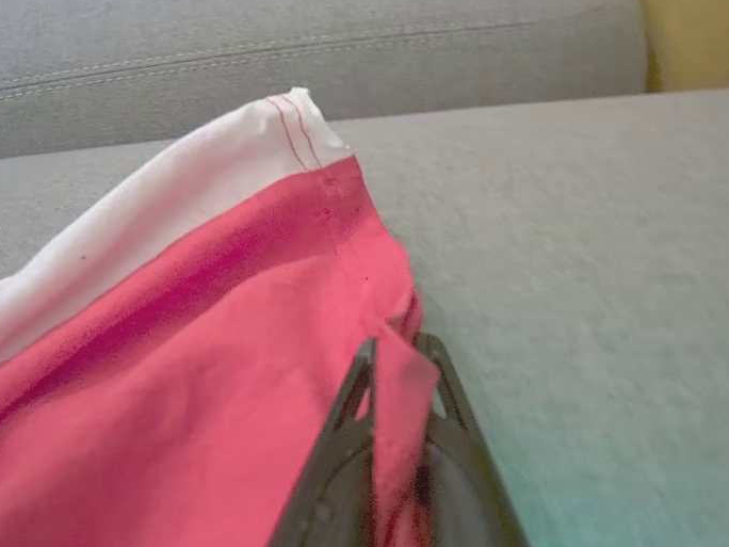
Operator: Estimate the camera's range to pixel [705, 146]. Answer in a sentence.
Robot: It's 20.3 centimeters away.
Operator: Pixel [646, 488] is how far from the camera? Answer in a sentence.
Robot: It's 11.7 centimeters away.
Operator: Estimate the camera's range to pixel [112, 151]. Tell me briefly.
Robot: Depth: 23.0 centimeters.
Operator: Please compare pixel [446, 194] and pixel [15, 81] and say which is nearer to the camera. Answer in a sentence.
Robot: Pixel [446, 194] is closer to the camera.
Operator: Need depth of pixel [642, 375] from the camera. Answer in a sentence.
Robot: The depth is 13.5 centimeters.
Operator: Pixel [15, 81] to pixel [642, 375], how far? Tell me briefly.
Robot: Around 39.9 centimeters, point to point.
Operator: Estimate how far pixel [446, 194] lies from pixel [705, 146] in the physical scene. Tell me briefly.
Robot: About 10.8 centimeters apart.
